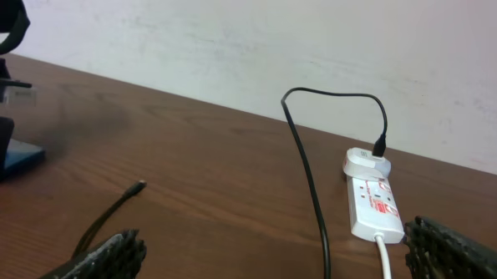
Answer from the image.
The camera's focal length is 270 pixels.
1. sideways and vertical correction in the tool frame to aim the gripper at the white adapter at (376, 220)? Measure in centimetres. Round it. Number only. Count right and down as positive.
14, 15
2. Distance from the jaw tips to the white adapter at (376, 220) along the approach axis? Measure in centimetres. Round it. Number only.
20
